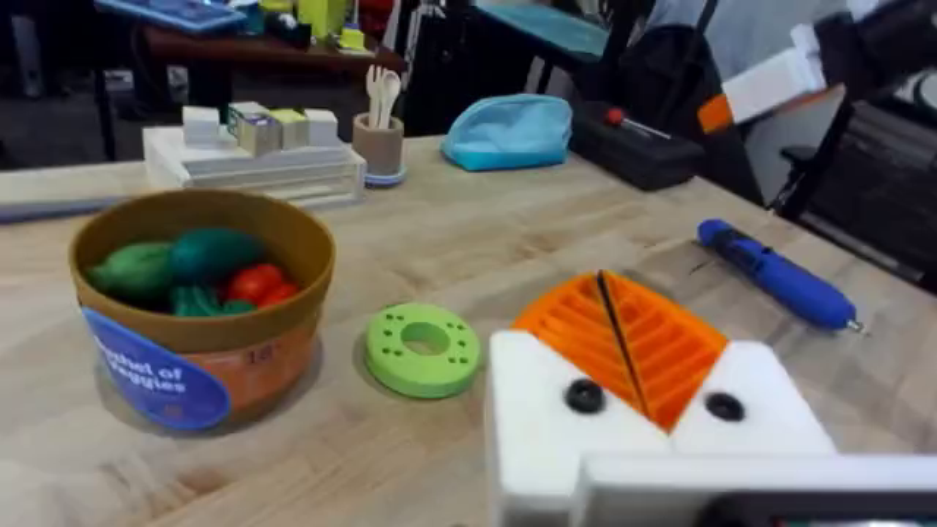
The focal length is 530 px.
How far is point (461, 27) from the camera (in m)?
2.179
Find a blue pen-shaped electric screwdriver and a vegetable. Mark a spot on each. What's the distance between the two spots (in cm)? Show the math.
Blue pen-shaped electric screwdriver: at (798, 290), depth ≈ 60.3 cm
Vegetable: at (213, 251), depth ≈ 30.5 cm
Difference across the image ≈ 52.3 cm
Depth difference = 60.3 - 30.5 = 29.8 cm
Distance = sqrt(difference across the image^2 + depth difference^2) = sqrt(52.3^2 + 29.8^2) = 60.2 cm
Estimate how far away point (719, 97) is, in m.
0.447
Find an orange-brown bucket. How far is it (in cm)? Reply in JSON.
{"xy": [202, 371], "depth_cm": 27.6}
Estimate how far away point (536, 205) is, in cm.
69.7
